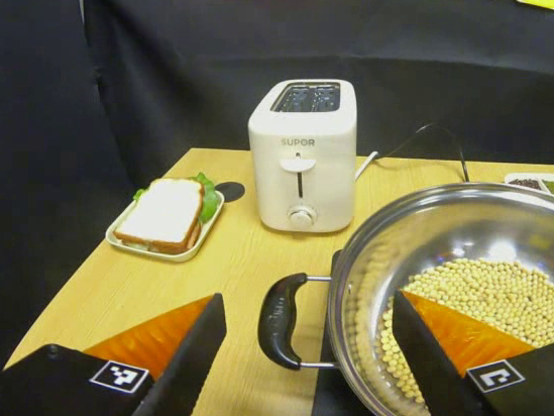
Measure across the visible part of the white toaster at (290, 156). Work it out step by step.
Physical span ≈ 10.9 cm
Endpoints: (252, 156), (355, 156)
Apparent span = 355 - 252 = 103 px
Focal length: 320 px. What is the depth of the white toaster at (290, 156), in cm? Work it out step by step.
Depth = focal length × physical span / apparent span = 320 × 10.9 / 103 = 33.9 cm
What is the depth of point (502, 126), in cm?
61.3
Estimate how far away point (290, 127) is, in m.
0.32
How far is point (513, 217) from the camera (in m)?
0.28
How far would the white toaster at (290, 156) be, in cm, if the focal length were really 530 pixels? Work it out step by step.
Depth = focal length × physical span / apparent span = 530 × 10.9 / 103 = 56.1 cm
